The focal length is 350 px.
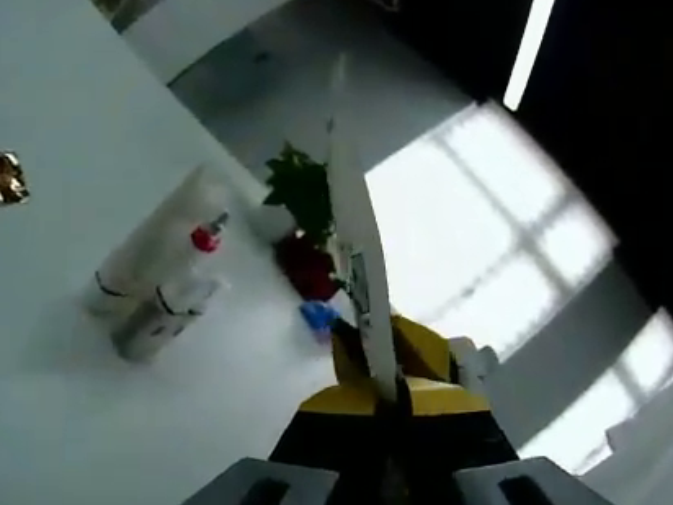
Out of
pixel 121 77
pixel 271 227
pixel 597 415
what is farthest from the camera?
pixel 597 415

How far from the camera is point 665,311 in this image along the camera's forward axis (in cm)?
193.0

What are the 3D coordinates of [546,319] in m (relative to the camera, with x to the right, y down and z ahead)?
(1.511, 0.516, 2.162)

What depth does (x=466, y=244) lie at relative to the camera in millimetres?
2384

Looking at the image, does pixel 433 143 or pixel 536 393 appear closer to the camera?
pixel 536 393

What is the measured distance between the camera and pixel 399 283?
7.942ft

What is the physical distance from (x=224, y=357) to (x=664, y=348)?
130.50 inches

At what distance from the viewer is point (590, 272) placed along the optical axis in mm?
2159

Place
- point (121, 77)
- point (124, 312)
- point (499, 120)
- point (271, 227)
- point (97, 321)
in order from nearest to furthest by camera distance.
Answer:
point (97, 321) < point (124, 312) < point (121, 77) < point (271, 227) < point (499, 120)

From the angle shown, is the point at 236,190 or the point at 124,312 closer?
the point at 124,312

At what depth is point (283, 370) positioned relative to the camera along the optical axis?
57.8cm

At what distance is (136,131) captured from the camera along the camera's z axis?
0.588m

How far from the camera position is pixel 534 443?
1.973 metres

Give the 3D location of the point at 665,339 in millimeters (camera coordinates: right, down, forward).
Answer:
(2764, 825, 1882)

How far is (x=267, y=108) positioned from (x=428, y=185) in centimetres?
155.8

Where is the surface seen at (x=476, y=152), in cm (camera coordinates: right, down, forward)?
(109.5, -78.7, 250.0)

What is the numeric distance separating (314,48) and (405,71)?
908mm

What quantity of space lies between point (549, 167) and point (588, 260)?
834 mm

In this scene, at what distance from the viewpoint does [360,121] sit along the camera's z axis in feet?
8.804

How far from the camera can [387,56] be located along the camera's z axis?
9.119 feet

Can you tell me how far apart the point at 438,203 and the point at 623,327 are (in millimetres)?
1856

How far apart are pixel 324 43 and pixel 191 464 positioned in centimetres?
339.7

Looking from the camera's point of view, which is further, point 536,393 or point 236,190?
point 536,393
